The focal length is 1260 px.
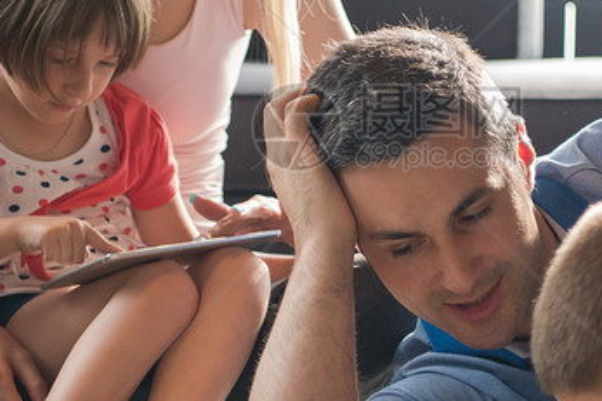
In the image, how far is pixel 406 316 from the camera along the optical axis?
1441mm

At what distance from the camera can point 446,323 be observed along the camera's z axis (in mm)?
953

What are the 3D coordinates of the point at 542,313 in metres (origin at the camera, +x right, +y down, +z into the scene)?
(0.14, 0.07, 0.75)

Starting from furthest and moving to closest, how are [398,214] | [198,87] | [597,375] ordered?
1. [198,87]
2. [398,214]
3. [597,375]

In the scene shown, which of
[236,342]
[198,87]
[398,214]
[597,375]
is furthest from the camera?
[198,87]

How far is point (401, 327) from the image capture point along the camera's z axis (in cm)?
144

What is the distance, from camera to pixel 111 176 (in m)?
1.28

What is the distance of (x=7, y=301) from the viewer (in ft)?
4.13

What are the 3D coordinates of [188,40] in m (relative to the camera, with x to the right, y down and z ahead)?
(-0.13, -0.18, 1.43)

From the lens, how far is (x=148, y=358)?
1.14m

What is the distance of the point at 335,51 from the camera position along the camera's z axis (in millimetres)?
995

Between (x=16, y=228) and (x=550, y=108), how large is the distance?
71 cm

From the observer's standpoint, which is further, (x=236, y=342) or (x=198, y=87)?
(x=198, y=87)

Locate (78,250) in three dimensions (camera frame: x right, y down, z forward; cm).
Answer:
(-19, 4, 111)

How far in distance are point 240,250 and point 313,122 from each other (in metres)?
0.29

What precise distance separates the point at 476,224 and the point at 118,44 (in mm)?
455

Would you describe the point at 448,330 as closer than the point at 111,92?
Yes

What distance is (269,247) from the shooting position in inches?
58.6

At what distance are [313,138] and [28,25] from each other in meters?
0.36

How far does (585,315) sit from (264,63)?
1364 mm

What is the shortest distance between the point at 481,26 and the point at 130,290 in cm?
114

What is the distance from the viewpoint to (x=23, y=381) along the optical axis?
3.88 ft

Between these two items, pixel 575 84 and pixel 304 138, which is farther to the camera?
pixel 575 84
